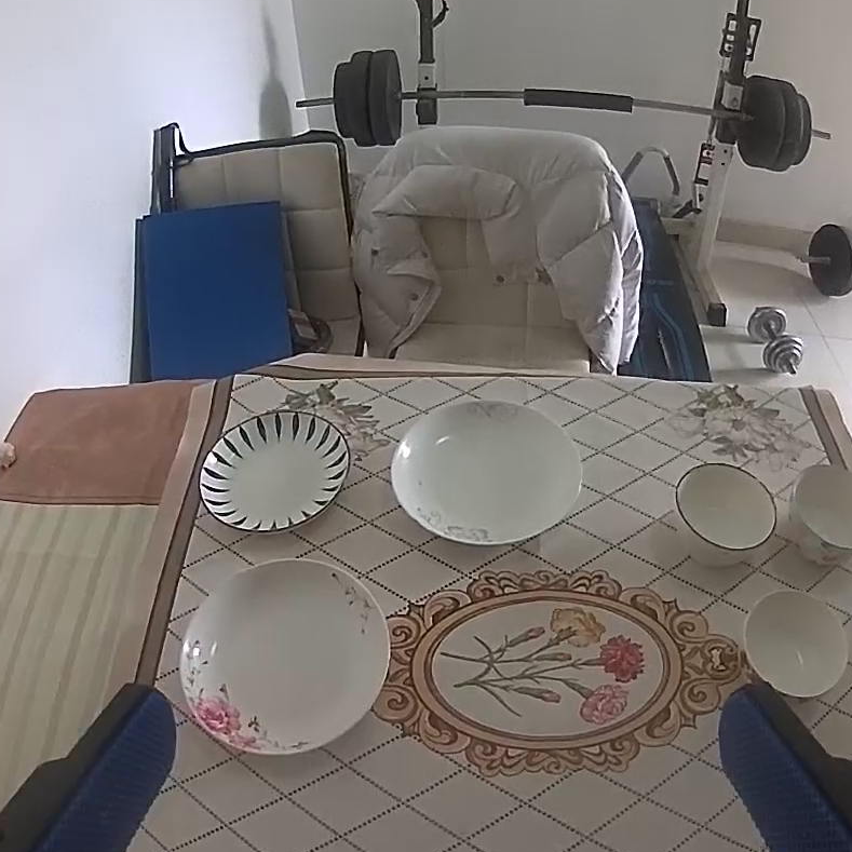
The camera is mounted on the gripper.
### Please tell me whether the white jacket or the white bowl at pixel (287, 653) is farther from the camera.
white jacket

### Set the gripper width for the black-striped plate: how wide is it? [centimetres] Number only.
17.7

